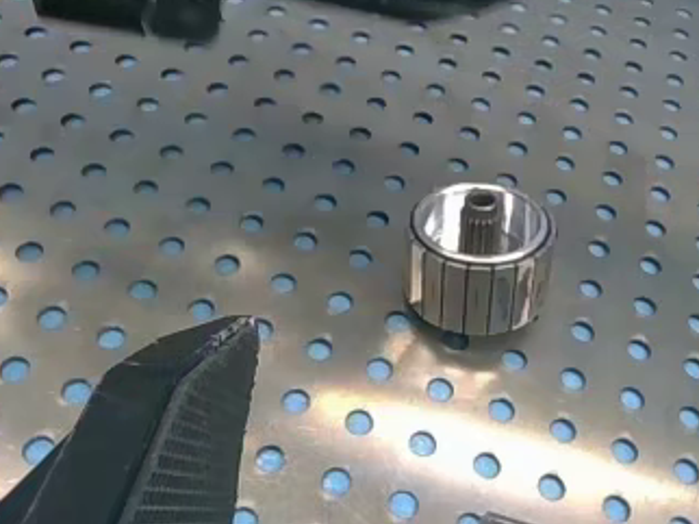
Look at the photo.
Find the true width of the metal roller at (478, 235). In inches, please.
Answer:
1.4 inches.
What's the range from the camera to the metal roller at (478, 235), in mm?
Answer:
215 millimeters.
